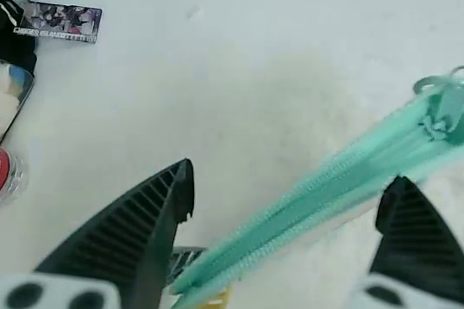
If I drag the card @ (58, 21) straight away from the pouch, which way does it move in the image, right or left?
left

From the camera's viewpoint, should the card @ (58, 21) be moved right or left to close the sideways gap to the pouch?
right

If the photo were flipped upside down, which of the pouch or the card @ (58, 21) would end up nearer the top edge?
the pouch

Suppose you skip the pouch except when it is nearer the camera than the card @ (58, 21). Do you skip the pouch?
no

